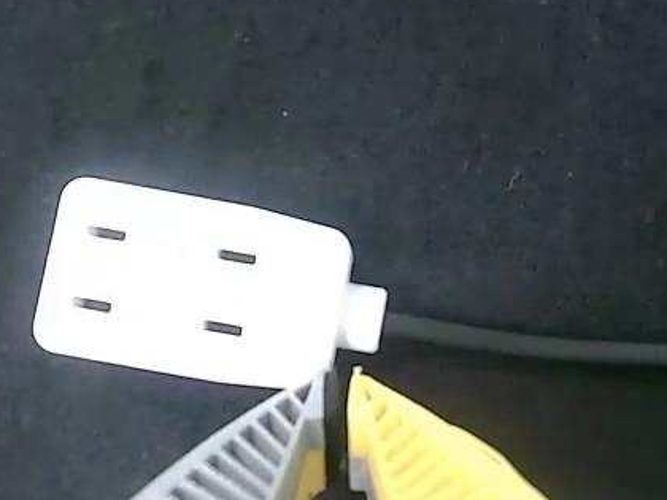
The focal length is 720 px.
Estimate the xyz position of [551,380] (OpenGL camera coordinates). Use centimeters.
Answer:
(4.0, -2.4, -12.9)

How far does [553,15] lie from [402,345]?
2.68 inches

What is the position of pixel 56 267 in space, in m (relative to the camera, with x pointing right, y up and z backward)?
(-0.046, -0.003, -0.123)

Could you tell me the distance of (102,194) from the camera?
0.124 meters

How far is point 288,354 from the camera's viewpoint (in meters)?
0.120

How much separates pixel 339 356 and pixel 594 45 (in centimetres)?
7.5

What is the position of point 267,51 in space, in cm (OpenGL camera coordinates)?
(-1.2, 3.7, -13.8)

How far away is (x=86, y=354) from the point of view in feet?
0.397

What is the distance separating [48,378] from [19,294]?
0.054ft

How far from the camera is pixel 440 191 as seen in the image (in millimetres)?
134

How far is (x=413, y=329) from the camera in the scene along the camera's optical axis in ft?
0.431

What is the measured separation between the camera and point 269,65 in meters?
0.138

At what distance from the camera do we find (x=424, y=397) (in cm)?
13.0

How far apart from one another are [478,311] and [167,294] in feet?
0.181

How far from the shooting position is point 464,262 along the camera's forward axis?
132 millimetres

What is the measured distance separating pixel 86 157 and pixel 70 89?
0.013 m

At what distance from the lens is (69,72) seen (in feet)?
0.456

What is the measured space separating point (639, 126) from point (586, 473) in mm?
65
